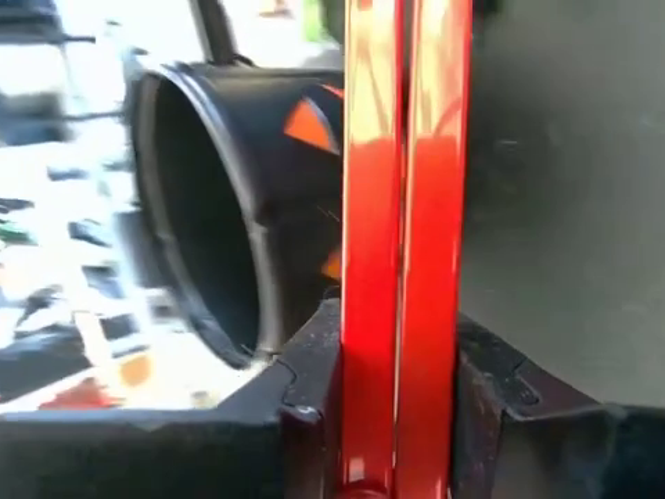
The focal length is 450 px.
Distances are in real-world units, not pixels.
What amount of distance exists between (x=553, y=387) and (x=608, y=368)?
0.198 meters

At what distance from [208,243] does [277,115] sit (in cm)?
16.2

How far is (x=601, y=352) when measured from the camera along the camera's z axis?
22.8 centimetres

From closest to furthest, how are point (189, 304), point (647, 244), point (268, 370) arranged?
point (268, 370) < point (647, 244) < point (189, 304)

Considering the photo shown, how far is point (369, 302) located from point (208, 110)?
0.457ft

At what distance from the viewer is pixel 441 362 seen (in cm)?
7.9

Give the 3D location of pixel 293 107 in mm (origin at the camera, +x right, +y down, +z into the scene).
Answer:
(-18, -64, 204)

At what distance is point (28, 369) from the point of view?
274.0 centimetres

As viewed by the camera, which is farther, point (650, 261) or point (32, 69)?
point (32, 69)

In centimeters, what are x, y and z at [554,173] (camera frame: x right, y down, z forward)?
(11.0, -3.7, 22.2)

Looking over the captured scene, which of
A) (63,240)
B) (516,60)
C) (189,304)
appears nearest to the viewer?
(516,60)

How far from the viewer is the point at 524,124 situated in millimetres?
226

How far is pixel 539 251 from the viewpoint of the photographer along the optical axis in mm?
239

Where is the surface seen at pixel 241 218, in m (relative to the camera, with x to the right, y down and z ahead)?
(-0.070, -0.024, 0.347)

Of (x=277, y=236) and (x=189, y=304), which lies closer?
(x=277, y=236)

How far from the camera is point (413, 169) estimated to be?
0.255 feet

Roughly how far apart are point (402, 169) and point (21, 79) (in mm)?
3644

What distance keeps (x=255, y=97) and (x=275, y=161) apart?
0.033m

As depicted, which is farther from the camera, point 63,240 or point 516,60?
point 63,240

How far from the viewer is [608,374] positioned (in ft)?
0.748

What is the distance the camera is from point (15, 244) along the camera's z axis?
8.949 ft

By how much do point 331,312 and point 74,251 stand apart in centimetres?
326.8

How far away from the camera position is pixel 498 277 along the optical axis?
0.868 ft
